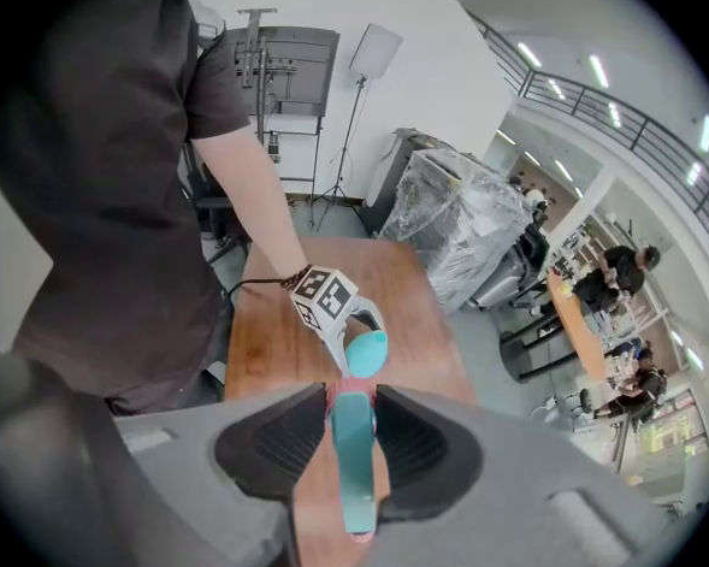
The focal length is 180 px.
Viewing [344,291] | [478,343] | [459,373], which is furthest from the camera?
[478,343]

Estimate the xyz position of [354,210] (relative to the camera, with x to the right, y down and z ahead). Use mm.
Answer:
(1, -861, 2058)

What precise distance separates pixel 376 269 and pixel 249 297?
15.14 inches

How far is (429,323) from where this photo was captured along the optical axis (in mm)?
502

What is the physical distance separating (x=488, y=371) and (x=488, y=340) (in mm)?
304

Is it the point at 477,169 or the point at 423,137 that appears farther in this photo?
the point at 423,137

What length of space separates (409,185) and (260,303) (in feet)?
2.82

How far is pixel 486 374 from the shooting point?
3.960ft

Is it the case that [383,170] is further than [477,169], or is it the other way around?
[383,170]

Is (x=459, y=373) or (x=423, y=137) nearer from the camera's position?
(x=459, y=373)

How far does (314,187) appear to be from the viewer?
5.784 feet

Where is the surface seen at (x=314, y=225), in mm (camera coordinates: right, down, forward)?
(-392, -576, 1747)

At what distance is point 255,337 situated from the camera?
0.38m

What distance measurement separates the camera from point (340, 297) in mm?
278

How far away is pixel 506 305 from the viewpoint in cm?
174.7

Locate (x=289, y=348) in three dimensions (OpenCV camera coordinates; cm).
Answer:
(-14.7, 14.6, 38.2)

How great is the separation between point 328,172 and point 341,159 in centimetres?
19.0

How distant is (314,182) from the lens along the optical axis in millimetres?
1715

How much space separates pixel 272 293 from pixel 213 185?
1.22 meters

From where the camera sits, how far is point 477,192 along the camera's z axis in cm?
60.5

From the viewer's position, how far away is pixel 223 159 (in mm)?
217

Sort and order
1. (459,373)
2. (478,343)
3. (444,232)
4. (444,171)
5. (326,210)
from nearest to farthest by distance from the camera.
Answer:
(459,373)
(444,171)
(444,232)
(478,343)
(326,210)

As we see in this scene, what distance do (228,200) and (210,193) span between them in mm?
549
